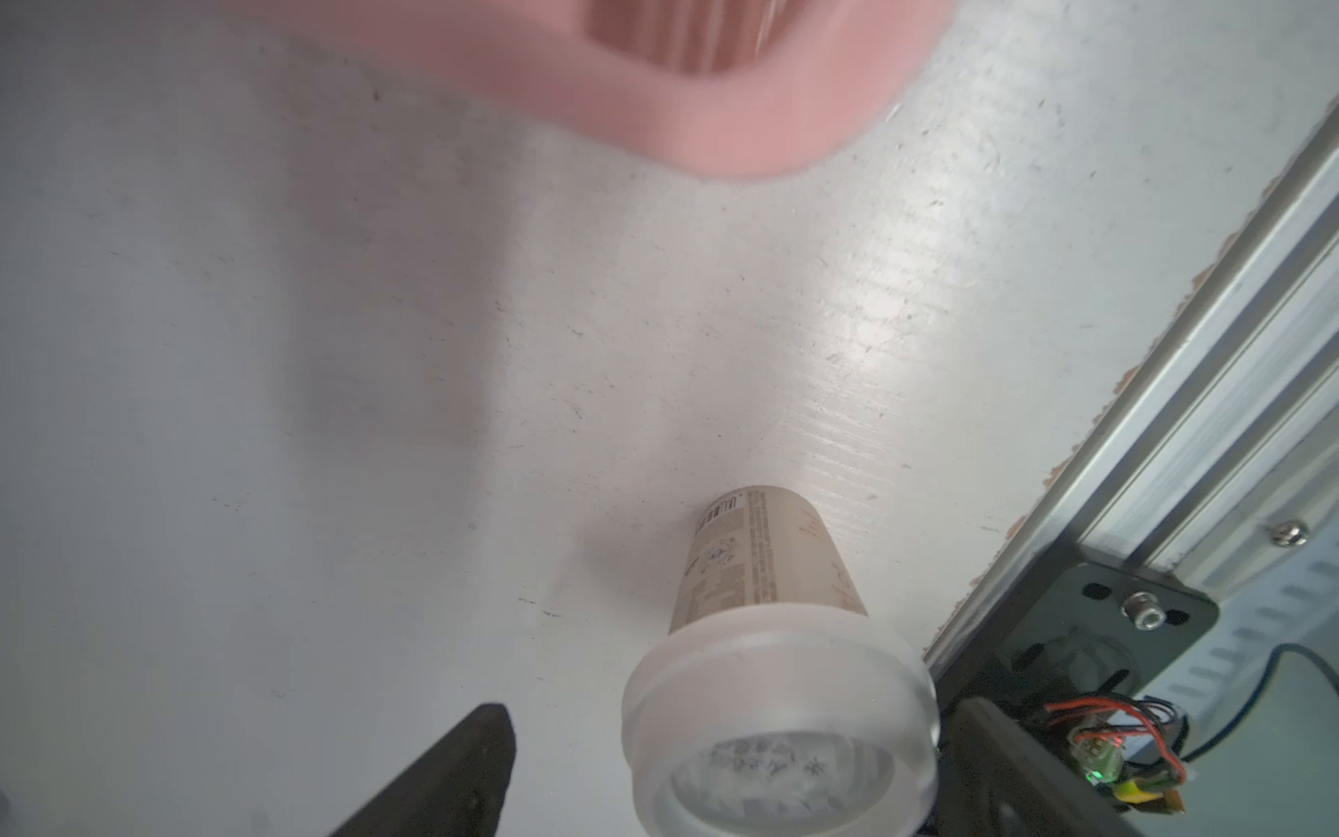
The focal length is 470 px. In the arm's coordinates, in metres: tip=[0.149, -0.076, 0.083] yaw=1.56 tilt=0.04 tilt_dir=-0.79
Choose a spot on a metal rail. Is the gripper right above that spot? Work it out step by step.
Metal rail: pixel (1195, 406)
Where the gripper would land: (706, 529)
Error right in the image: about 0.147 m
Error up in the image: about 0.031 m
Image right, in the arm's axes = (cos(yaw), sin(yaw)) = (cos(1.56), sin(1.56)) = (0.011, 1.000)
Image up, in the arm's axes = (-sin(yaw), cos(yaw)) = (-1.000, 0.011)
Move = error right * image right + error up * image up = 0.147 * (0.011, 1.000) + 0.031 * (-1.000, 0.011) = (-0.029, 0.147) m
New position = tip + move = (0.149, -0.076) + (-0.029, 0.147) = (0.120, 0.071) m
Distance to move = sqrt((-0.029)^2 + 0.147^2) = 0.150 m
Lined up (within 0.02 m)? 0.150 >= 0.02, so no
